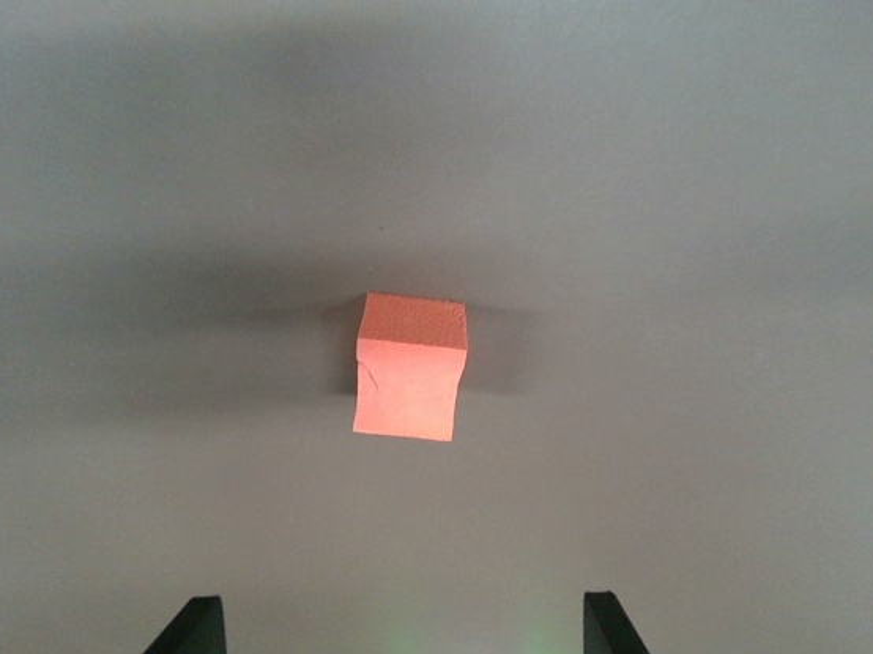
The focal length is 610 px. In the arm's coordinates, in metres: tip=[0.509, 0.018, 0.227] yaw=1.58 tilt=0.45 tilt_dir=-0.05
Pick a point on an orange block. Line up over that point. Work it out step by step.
Orange block: pixel (412, 339)
Where the gripper would land: (432, 269)
Error right in the image ≈ -0.009 m
Error up in the image ≈ -0.019 m
Image right, in the arm's axes = (cos(yaw), sin(yaw)) = (cos(1.58), sin(1.58)) = (-0.009, 1.000)
Image up, in the arm's axes = (-sin(yaw), cos(yaw)) = (-1.000, -0.009)
Move = error right · image right + error up · image up = -0.009 · (-0.009, 1.000) + (-0.019) · (-1.000, -0.009) = (0.019, -0.009) m
Target = tip + move = (0.509, 0.018) + (0.019, -0.009) = (0.528, 0.009) m
Length of the move = √(0.019² + (-0.009)²) = 0.021 m
Already lined up (within 0.02 m)? 0.021 ≥ 0.02, so no
